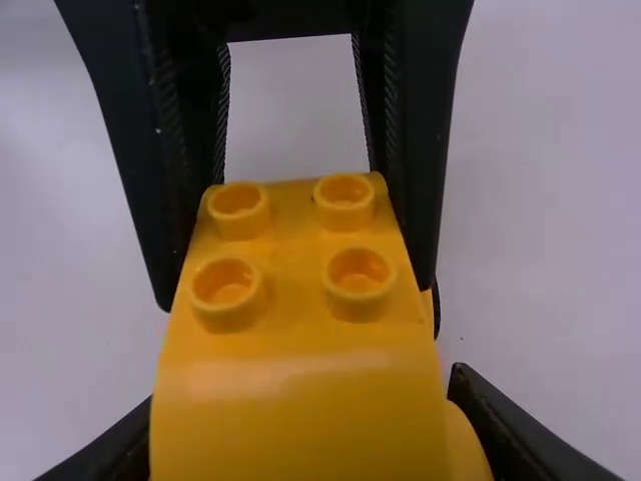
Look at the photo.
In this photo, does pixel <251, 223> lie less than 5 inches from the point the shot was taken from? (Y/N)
Y.

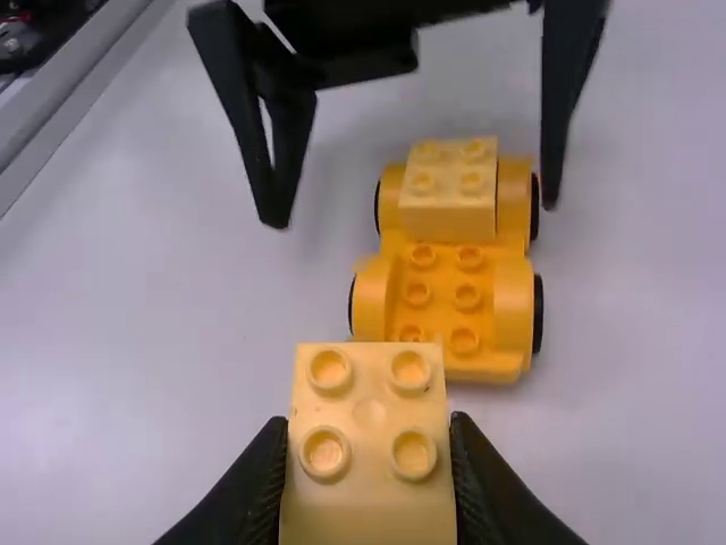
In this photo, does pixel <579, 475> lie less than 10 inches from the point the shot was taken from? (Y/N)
Y.

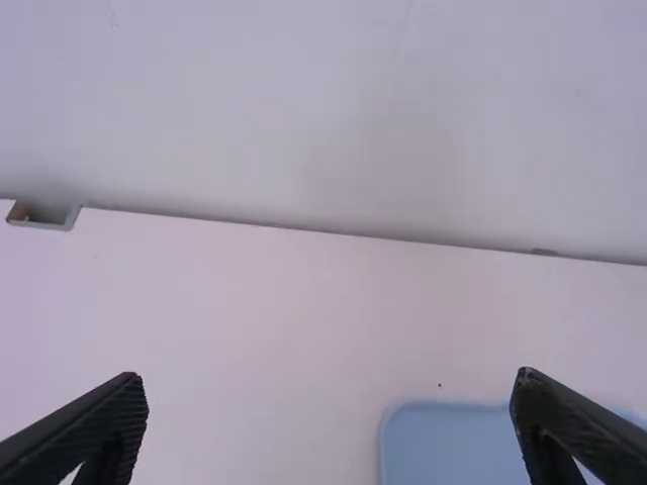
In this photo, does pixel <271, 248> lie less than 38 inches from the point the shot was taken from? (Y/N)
Y.

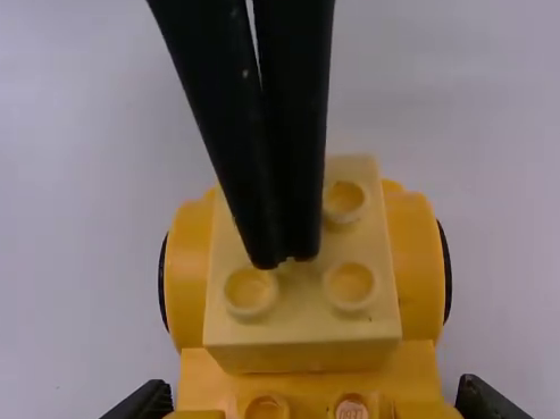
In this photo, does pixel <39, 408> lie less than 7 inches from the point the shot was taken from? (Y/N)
Y.

